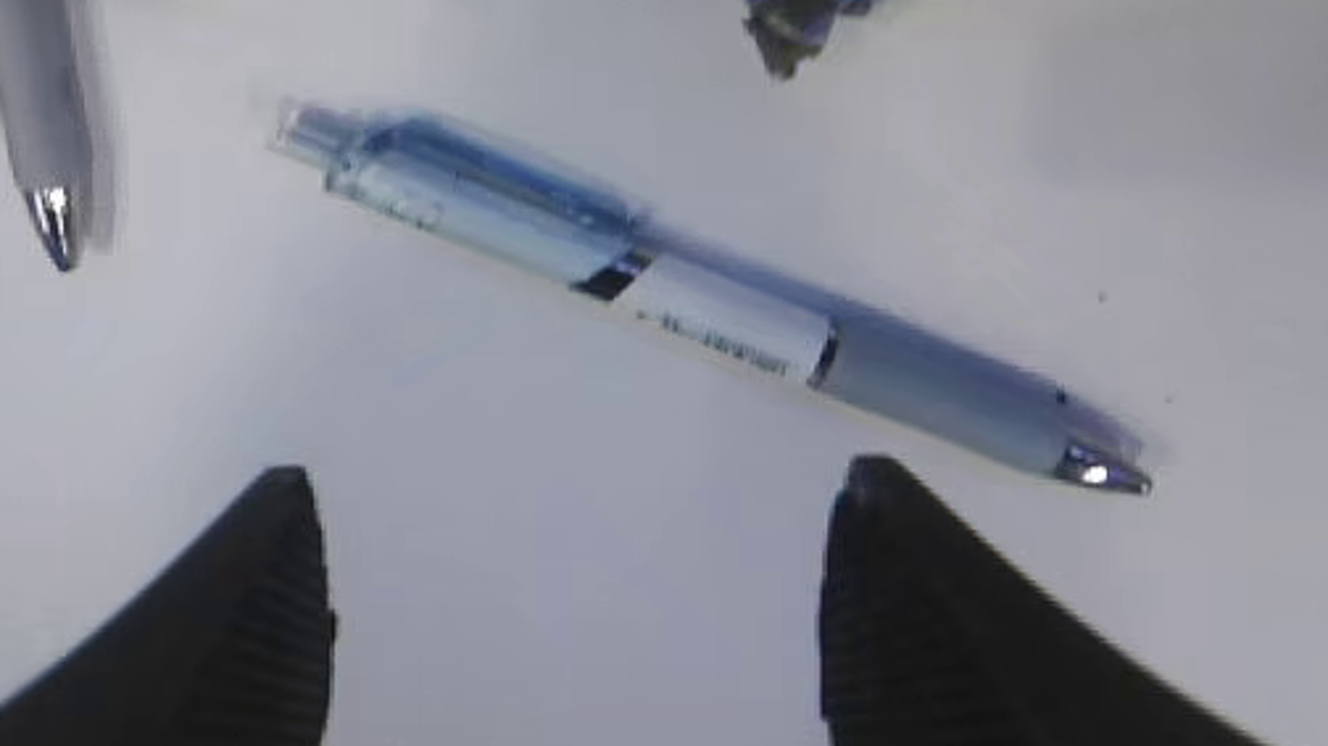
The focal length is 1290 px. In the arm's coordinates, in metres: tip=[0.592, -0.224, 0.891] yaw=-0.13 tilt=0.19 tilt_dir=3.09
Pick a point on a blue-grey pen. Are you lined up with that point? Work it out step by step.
Blue-grey pen: at (417, 170)
Going straight down, the gripper lands at: (666, 141)
Gap right in the image ≈ -0.039 m
Gap up in the image ≈ -0.005 m
Image right, in the arm's axes = (cos(yaw), sin(yaw)) = (cos(-0.13), sin(-0.13)) = (0.992, -0.130)
Image up, in the arm's axes = (-sin(yaw), cos(yaw)) = (0.130, 0.992)
Move = gap right × image right + gap up × image up = -0.039 × (0.992, -0.130) + (-0.005) × (0.130, 0.992) = (-0.039, 0.000) m
New position = tip + move = (0.592, -0.224) + (-0.039, 0.000) = (0.553, -0.224) m
Distance to move = √((-0.039)² + 0.000²) = 0.039 m
Lined up (within 0.02 m)? 0.039 ≥ 0.02, so no
